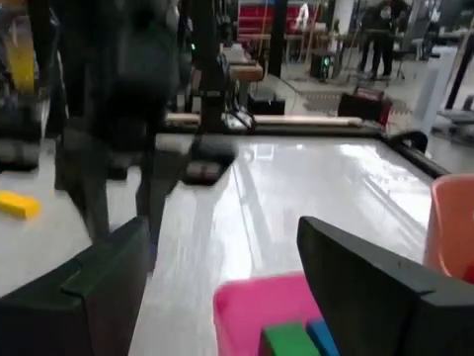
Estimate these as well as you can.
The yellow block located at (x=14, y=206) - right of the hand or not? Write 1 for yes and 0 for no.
0

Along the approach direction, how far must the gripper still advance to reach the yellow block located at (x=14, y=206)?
11.3 inches

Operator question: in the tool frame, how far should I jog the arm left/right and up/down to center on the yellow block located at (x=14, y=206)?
left by 9.5 inches, then down by 4.8 inches

